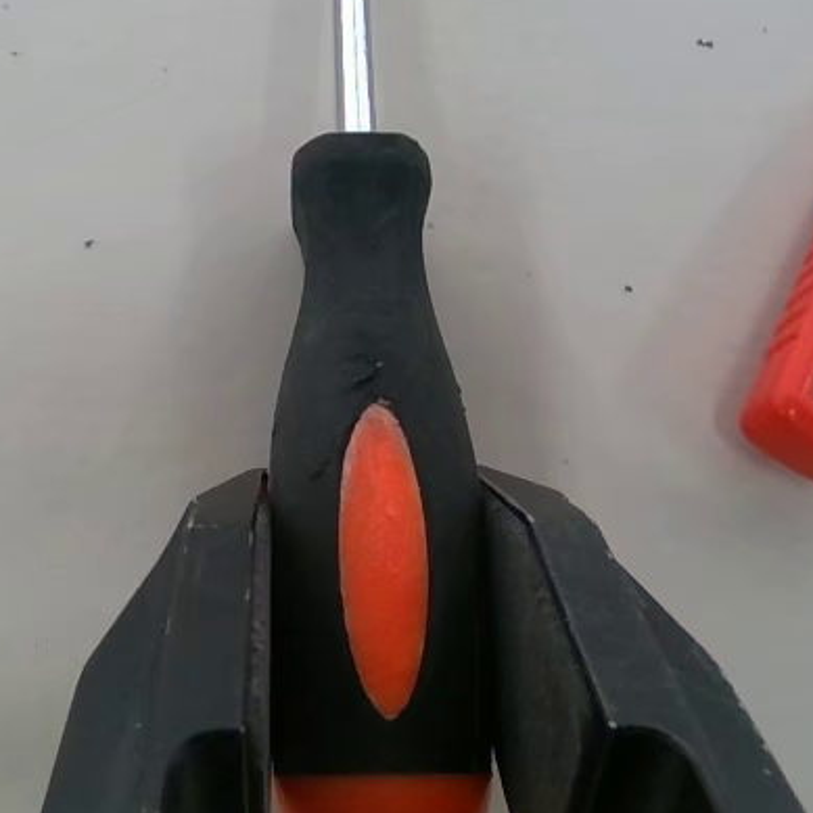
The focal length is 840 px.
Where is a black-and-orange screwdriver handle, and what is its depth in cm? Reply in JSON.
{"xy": [381, 757], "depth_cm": 7.5}
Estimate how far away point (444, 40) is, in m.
0.126
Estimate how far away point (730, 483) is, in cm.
10.9
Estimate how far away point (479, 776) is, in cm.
7.7
